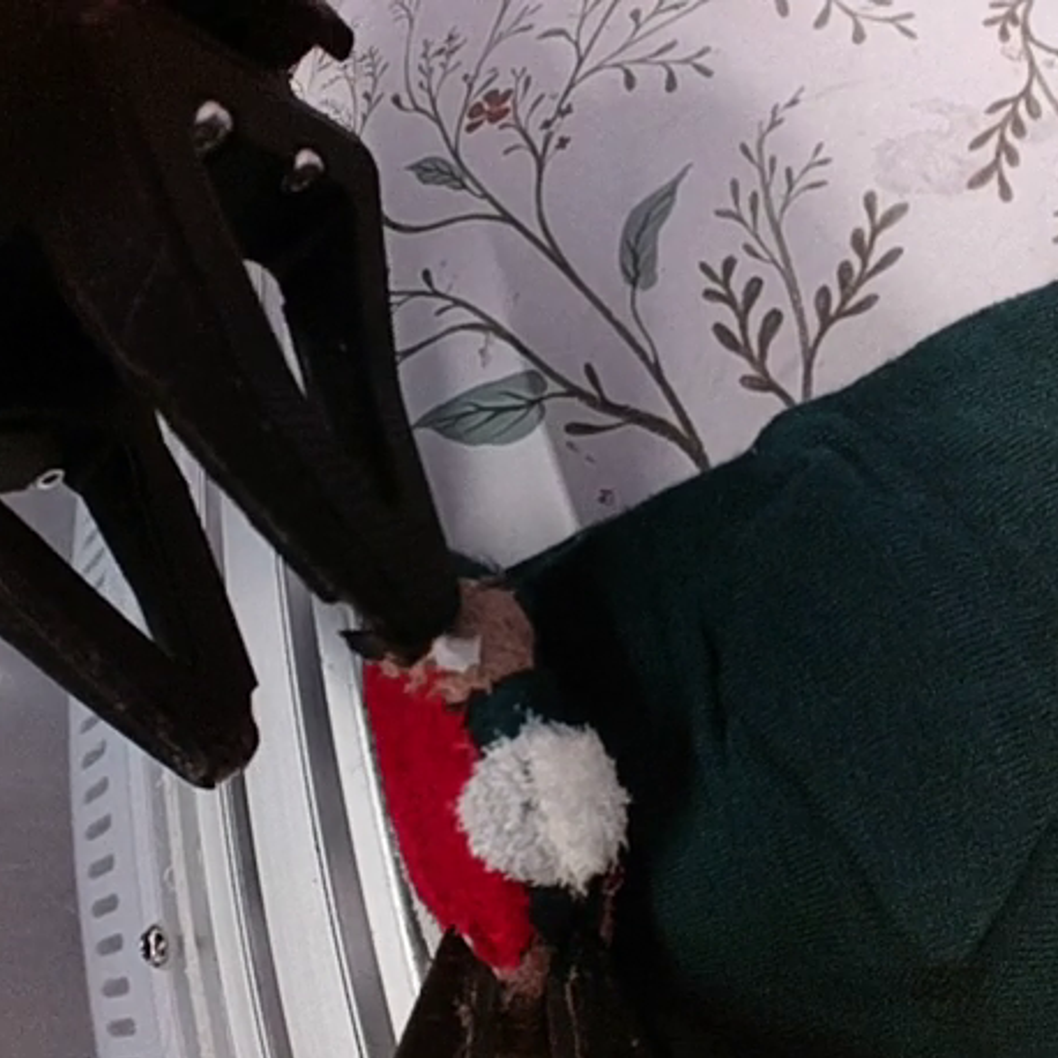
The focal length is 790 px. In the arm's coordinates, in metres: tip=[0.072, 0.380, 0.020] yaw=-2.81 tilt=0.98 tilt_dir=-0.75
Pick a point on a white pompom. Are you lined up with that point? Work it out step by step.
White pompom: at (546, 802)
Where the gripper would land if lowered vertically: (577, 941)
Offset right in the picture ≈ 0.013 m, ignoring height (the point only appears left of the landing spot because of the viewpoint)
Offset up in the picture ≈ 0.019 m
Picture right, in the arm's axes = (cos(yaw), sin(yaw)) = (cos(-2.81), sin(-2.81)) = (-0.946, -0.326)
Picture up, in the arm's axes = (-sin(yaw), cos(yaw)) = (0.326, -0.946)
Move = offset right × picture right + offset up × picture up = 0.013 × (-0.946, -0.326) + 0.019 × (0.326, -0.946) = (-0.006, -0.022) m
New position = tip + move = (0.072, 0.380) + (-0.006, -0.022) = (0.066, 0.358) m
Length of the move = √((-0.006)² + (-0.022)²) = 0.023 m
Lined up (within 0.02 m)? 0.023 ≥ 0.02, so no
